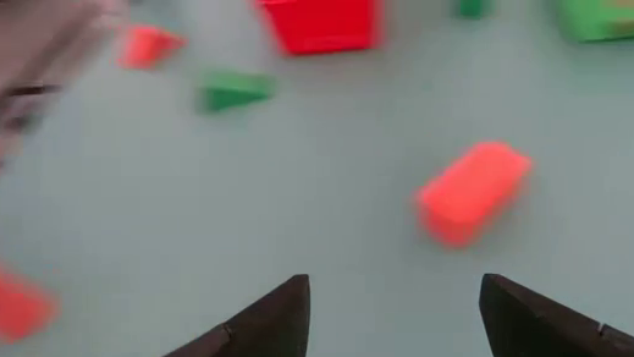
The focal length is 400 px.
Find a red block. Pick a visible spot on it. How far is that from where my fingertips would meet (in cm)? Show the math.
Where the fingertips would meet: pixel (396, 289), depth ≈ 10.9 cm
Red block: pixel (472, 193), depth ≈ 22.0 cm
Ahead = object depth - fingertip depth = 22.0 - 10.9 = 11.1 cm
Right of the fingertips ≈ 5.3 cm
Down from the fingertips ≈ -3.4 cm
Distance = sqrt(ahead^2 + right^2 + down^2) = sqrt(11.1^2 + 5.3^2 + (-3.4)^2) = 12.8 cm
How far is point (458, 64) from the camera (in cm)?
33.2
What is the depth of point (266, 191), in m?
0.270
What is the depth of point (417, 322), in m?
0.207
